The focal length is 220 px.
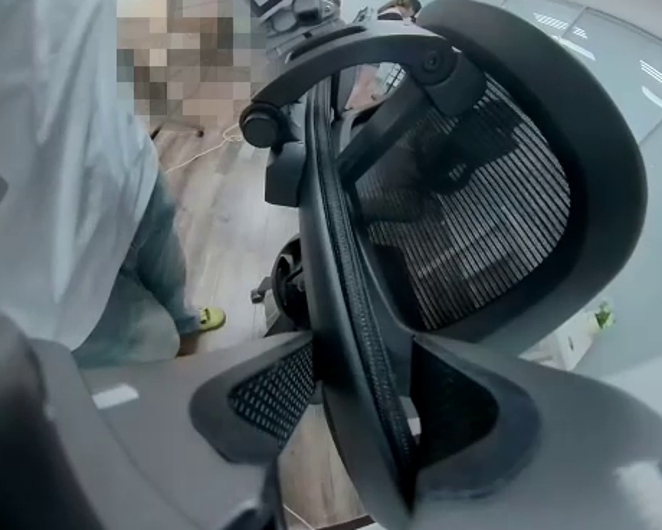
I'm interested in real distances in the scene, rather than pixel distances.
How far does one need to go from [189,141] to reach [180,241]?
0.961 meters

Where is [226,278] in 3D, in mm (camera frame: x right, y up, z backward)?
(-614, -89, -1266)

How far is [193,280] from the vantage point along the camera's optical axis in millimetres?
1198

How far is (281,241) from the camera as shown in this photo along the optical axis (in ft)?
4.839

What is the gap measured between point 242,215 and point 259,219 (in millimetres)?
123

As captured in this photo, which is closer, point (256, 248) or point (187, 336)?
point (187, 336)

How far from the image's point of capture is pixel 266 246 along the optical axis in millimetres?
1427

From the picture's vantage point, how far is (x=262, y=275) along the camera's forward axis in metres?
1.342

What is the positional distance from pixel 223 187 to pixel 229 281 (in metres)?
0.718

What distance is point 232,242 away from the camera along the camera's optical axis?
136.4cm

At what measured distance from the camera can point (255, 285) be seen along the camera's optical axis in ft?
4.264

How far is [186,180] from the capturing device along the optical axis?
1.415 m

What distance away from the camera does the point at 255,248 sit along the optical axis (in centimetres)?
139.8

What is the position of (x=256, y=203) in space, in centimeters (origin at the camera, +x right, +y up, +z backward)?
(-55.0, 43.3, -154.0)

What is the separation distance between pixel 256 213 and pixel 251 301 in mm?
621

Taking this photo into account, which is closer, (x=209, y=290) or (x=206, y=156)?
(x=209, y=290)

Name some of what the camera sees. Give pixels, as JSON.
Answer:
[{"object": "backrest", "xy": [340, 244]}]
